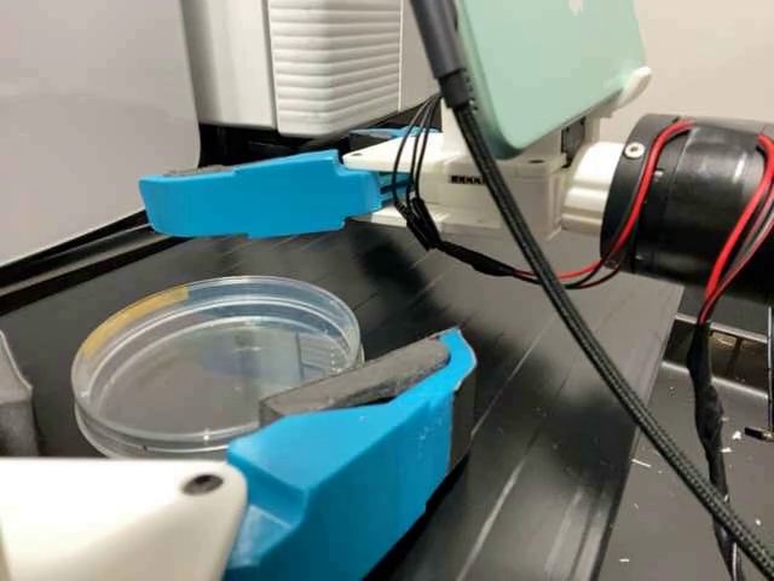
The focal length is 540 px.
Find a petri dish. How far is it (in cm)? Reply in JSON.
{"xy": [183, 375], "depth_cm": 18.3}
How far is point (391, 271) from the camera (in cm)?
27.8
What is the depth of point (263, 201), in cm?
22.9
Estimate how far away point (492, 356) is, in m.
0.214
